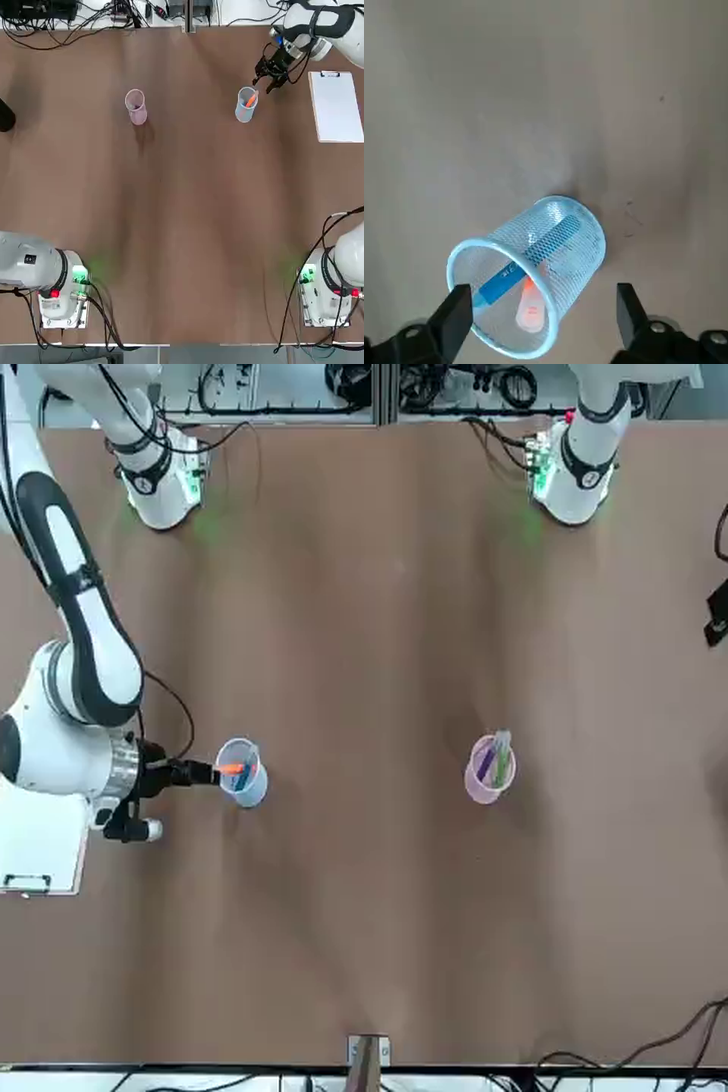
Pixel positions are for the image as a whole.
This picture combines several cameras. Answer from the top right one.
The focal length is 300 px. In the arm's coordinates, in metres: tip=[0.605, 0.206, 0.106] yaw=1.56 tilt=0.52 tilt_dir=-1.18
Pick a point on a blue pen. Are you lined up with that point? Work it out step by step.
Blue pen: at (534, 257)
Spot straight below the gripper: (612, 214)
Gap right in the picture ~ -0.024 m
Gap up in the picture ~ -0.001 m
Picture right, in the arm's axes = (cos(yaw), sin(yaw)) = (cos(1.56), sin(1.56)) = (0.011, 1.000)
Picture up, in the arm's axes = (-sin(yaw), cos(yaw)) = (-1.000, 0.011)
Move = gap right * picture right + gap up * picture up = -0.024 * (0.011, 1.000) + (-0.001) * (-1.000, 0.011) = (0.001, -0.024) m
Target = tip + move = (0.605, 0.206) + (0.001, -0.024) = (0.606, 0.182) m
Length of the move = sqrt(0.001**2 + (-0.024)**2) = 0.024 m
Lined up (within 0.02 m)? 0.024 >= 0.02, so no
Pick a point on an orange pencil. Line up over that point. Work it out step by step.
Orange pencil: at (531, 300)
Spot straight below the gripper: (612, 214)
Gap right in the picture ~ -0.046 m
Gap up in the picture ~ -0.062 m
Picture right, in the arm's axes = (cos(yaw), sin(yaw)) = (cos(1.56), sin(1.56)) = (0.011, 1.000)
Picture up, in the arm's axes = (-sin(yaw), cos(yaw)) = (-1.000, 0.011)
Move = gap right * picture right + gap up * picture up = -0.046 * (0.011, 1.000) + (-0.062) * (-1.000, 0.011) = (0.061, -0.047) m
Target = tip + move = (0.605, 0.206) + (0.061, -0.047) = (0.666, 0.159) m
Length of the move = sqrt(0.061**2 + (-0.047)**2) = 0.077 m
Lined up before the move (within 0.02 m)? 0.077 >= 0.02, so no
